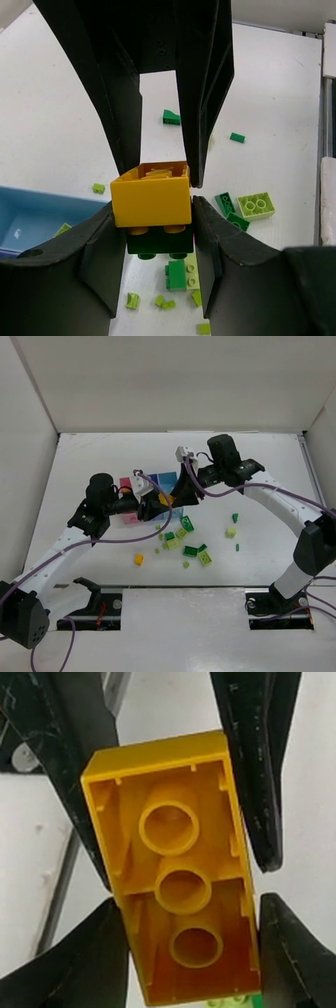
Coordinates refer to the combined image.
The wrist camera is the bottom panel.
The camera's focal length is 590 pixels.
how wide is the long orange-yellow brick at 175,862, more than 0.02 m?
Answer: yes
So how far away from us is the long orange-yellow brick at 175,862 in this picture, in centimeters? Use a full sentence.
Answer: Along the camera's viewing axis, the long orange-yellow brick at 175,862 is 13.5 cm out.
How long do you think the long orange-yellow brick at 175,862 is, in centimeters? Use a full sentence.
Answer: From one end to the other, the long orange-yellow brick at 175,862 is roughly 6.5 cm.
